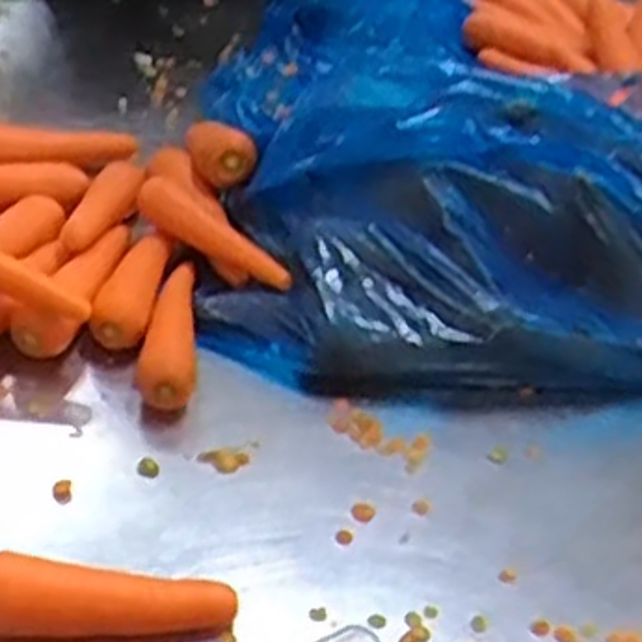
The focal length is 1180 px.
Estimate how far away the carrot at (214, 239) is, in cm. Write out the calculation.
Opposite edges: (140, 188), (289, 287)
Real size ≈ 14.0 cm
Size in pixels = √((289 - 140)² + (287 - 188)²) = 179 px
Distance = focal length · real size / size in pixels = 1180 · 14.0 / 179 = 92.3 cm
